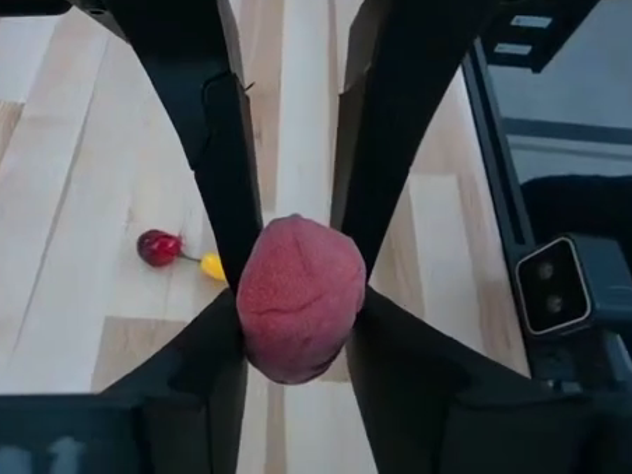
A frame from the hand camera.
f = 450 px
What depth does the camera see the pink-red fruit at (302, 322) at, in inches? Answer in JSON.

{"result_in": 3.4}

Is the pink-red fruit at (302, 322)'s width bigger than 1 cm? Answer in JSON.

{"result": true}

